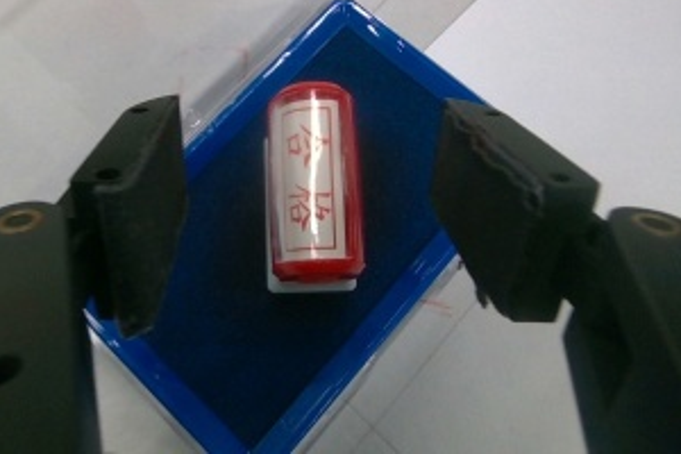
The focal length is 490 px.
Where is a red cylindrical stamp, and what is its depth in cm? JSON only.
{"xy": [314, 205], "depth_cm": 12.0}
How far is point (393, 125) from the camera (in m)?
0.157
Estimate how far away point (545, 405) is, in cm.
14.9
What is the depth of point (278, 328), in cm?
14.2
